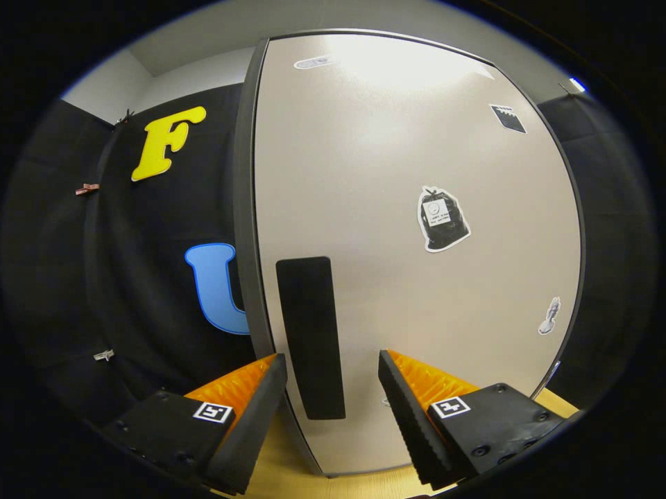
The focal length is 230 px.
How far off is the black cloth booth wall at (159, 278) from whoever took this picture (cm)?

approximately 54.9 cm

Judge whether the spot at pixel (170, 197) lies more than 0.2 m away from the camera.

yes

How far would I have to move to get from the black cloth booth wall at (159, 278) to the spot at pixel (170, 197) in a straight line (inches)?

approximately 11.4 in

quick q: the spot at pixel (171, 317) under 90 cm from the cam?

yes

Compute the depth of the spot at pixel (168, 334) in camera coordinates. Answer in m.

approximately 0.538 m

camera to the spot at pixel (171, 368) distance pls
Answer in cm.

approximately 53.0 cm

